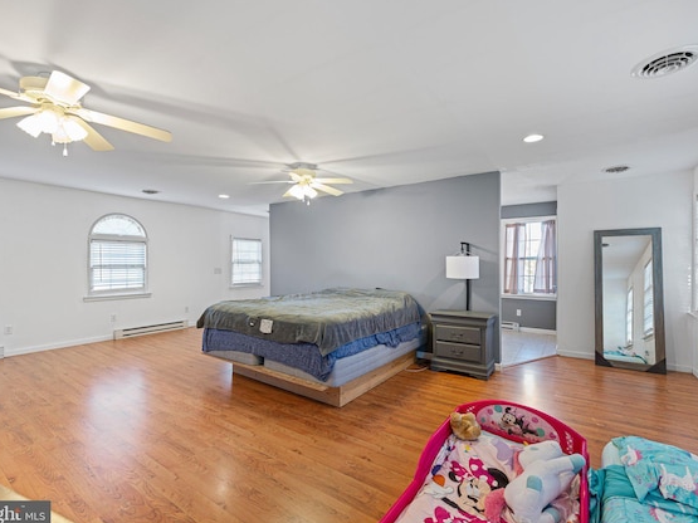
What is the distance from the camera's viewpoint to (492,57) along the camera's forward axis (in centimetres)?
184

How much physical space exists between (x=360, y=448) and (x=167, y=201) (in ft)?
19.9

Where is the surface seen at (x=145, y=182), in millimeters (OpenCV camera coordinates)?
(-2955, -1146, 5058)

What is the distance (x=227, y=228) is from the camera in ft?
25.7

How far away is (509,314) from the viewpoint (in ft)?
21.4

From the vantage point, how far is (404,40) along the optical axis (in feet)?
5.68

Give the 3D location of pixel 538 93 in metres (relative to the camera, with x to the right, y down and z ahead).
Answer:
(1.30, -1.14, 2.22)

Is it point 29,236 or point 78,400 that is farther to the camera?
point 29,236

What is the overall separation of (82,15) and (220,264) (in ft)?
21.0

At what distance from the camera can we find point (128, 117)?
9.10 ft

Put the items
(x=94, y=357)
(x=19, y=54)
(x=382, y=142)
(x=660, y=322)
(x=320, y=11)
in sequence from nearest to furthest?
(x=320, y=11)
(x=19, y=54)
(x=382, y=142)
(x=660, y=322)
(x=94, y=357)

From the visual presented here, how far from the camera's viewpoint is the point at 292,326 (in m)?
3.24

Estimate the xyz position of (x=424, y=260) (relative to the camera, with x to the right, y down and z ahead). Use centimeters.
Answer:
(109, -1, 476)

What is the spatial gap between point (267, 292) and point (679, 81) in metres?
8.24

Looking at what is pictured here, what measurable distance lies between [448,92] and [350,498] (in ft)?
8.63

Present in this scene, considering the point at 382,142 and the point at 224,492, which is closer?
the point at 224,492

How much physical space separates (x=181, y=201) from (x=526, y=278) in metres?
6.89

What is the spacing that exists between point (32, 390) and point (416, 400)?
399 cm

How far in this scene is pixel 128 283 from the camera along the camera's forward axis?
629cm

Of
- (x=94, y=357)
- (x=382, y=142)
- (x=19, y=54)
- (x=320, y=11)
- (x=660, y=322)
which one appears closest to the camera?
(x=320, y=11)

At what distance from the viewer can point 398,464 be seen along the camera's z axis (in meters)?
2.26

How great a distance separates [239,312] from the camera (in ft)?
12.1

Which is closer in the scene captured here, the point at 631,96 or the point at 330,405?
the point at 631,96
